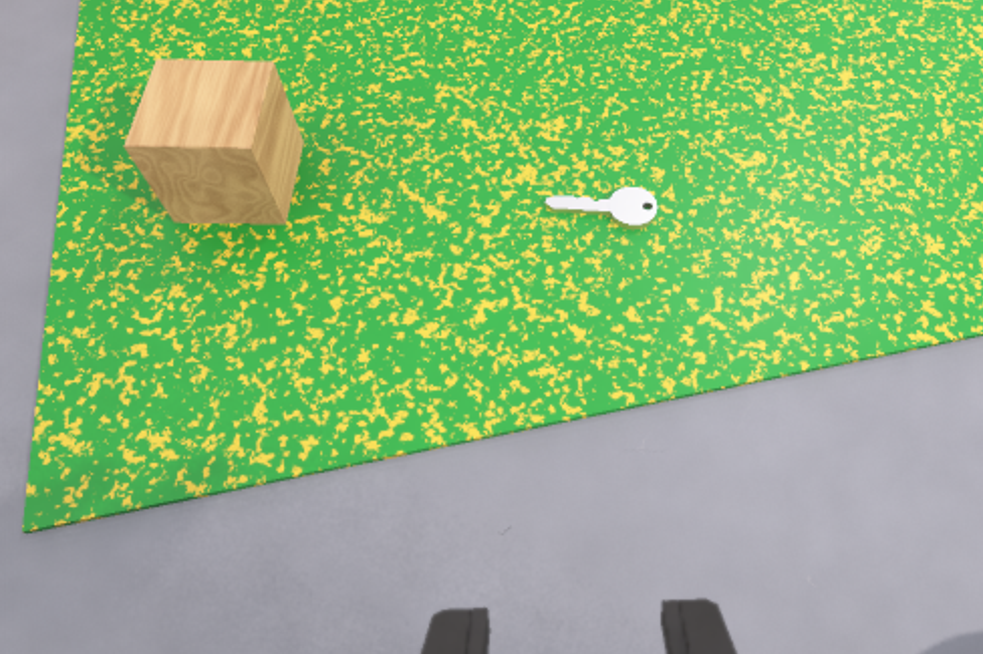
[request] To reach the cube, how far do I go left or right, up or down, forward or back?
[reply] 11.2 centimetres left / 2.7 centimetres up / 17.7 centimetres forward
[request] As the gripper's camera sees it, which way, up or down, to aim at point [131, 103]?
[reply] Up
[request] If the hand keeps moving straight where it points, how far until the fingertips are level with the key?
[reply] Approx. 20.4 centimetres
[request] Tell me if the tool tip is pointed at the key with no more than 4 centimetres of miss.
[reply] Yes
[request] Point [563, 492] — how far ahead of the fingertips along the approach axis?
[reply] Approx. 11.5 centimetres
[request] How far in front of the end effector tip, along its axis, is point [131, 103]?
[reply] Approx. 24.9 centimetres
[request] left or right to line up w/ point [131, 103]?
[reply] Left
